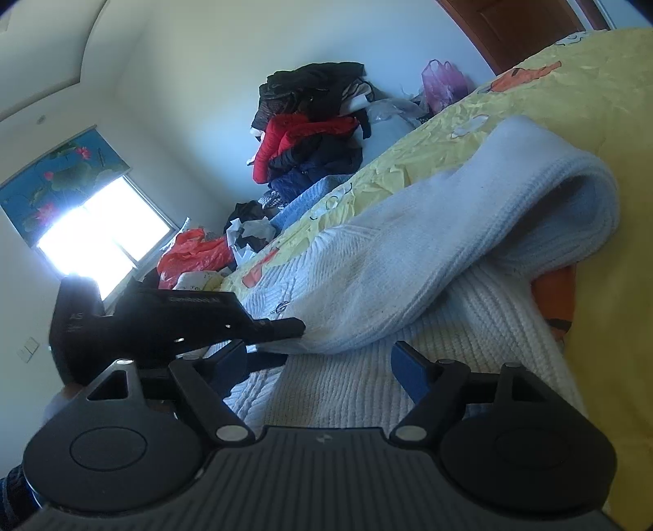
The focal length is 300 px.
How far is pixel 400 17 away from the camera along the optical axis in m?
1.433

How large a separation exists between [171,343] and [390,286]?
13.7cm

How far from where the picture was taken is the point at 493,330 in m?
0.119

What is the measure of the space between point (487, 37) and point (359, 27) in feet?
2.862

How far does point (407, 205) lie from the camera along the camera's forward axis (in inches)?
10.98

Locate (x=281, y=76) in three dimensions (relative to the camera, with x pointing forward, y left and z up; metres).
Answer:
(1.622, 0.264, 1.246)

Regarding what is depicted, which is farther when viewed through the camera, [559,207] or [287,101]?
[287,101]

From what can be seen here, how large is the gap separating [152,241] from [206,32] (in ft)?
6.064

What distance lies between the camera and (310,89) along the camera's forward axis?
1614 millimetres

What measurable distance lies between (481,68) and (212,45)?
2.061 m

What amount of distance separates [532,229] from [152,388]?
180 millimetres

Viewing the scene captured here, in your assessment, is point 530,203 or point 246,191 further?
point 246,191

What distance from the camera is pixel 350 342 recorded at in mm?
182

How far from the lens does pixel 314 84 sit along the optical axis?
1617 mm

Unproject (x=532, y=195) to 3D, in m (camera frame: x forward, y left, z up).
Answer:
(0.103, -0.088, 0.033)

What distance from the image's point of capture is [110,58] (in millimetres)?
1795

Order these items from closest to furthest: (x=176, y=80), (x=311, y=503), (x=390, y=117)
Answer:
(x=311, y=503), (x=390, y=117), (x=176, y=80)

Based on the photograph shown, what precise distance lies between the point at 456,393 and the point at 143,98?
3.406 m

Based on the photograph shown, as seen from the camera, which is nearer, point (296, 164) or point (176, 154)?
point (296, 164)

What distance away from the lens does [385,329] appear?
0.542 ft

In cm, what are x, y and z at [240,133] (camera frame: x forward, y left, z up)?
(234.5, 70.7, 119.6)

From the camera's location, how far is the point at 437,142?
0.362m

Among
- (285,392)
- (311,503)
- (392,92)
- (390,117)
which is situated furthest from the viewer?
(392,92)
